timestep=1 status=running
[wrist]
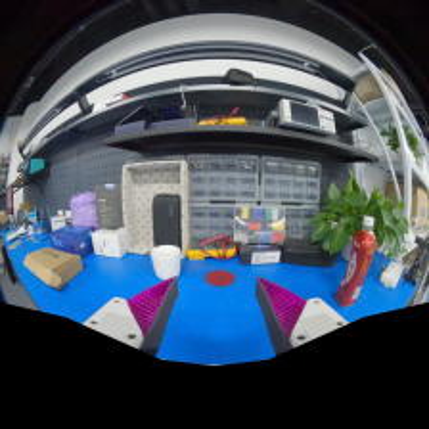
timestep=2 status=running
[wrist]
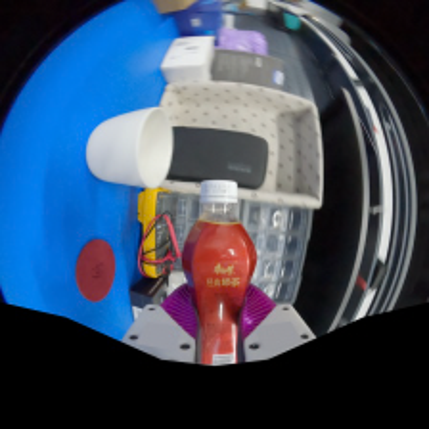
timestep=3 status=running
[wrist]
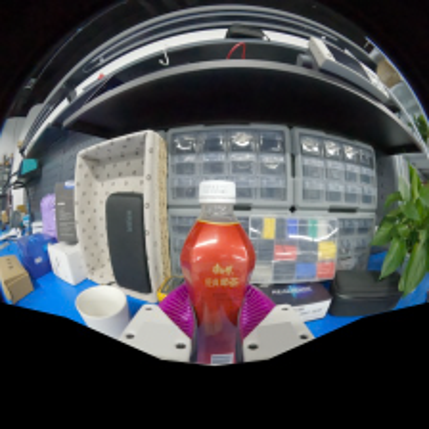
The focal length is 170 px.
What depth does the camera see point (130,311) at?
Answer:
264 mm.
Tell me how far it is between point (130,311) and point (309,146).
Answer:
518 mm.
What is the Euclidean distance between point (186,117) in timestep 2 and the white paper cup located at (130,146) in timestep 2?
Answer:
314 mm.
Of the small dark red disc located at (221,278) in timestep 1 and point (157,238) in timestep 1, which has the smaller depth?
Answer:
The small dark red disc located at (221,278) in timestep 1.
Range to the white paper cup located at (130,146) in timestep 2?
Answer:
115 mm.
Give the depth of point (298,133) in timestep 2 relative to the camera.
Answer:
351 mm.
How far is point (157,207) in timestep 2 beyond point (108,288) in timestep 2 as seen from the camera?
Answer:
115 mm.
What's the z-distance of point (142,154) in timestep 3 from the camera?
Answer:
352 mm.
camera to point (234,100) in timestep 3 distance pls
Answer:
313 mm.
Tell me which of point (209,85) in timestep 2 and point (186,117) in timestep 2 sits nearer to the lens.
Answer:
Point (209,85) in timestep 2.
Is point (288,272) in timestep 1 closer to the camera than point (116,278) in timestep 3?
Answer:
No.
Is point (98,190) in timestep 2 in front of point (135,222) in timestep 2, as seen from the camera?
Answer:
Yes.
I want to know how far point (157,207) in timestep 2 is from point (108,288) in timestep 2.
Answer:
175 mm.
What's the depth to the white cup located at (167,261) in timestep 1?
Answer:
418 mm.
